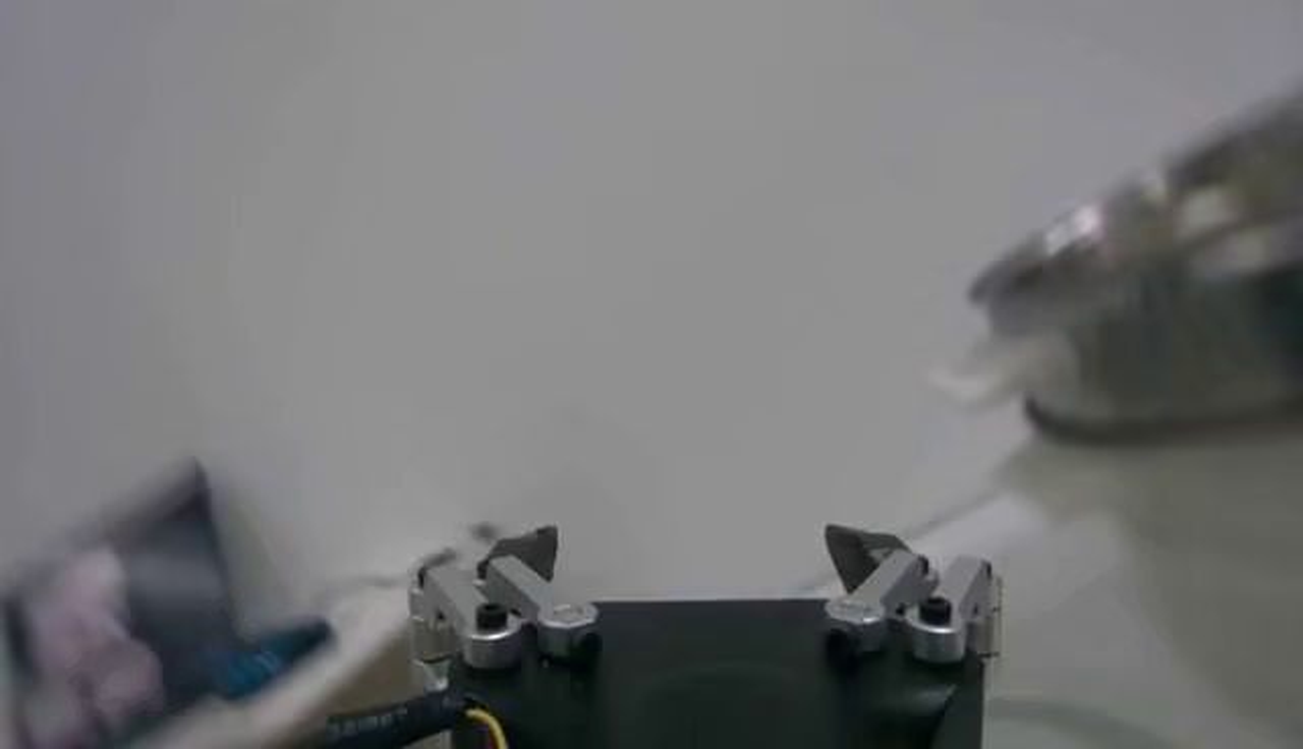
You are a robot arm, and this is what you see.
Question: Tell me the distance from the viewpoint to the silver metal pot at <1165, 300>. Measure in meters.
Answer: 0.227

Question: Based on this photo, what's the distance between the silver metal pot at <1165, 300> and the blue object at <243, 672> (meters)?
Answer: 0.599

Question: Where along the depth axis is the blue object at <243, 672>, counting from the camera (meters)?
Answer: 0.489

